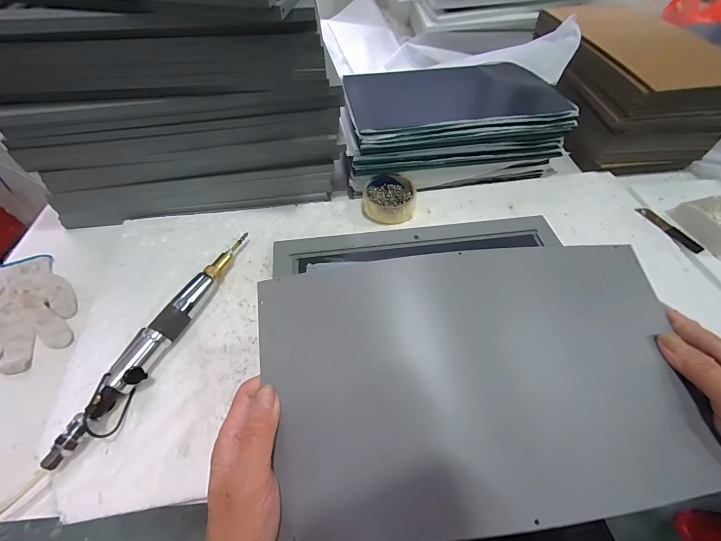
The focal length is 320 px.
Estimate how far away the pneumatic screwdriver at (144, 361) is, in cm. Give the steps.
Edge pixels: (247, 233), (43, 469)
Physical size across the line of sight: about 38.3 cm
Size in the image = sqrt((247 - 43)^2 + (469 - 233)^2) = 312 px
Distance from the camera = focal length * physical size / size in the image = 320 * 38.3 / 312 = 39.3 cm
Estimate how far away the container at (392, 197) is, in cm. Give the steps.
Edge pixels: (361, 200), (416, 199)
Physical size across the line of sight: about 9.0 cm
Size in the image = sqrt((416 - 361)^2 + (200 - 199)^2) = 55 px
Distance from the camera = focal length * physical size / size in the image = 320 * 9.0 / 55 = 52.4 cm
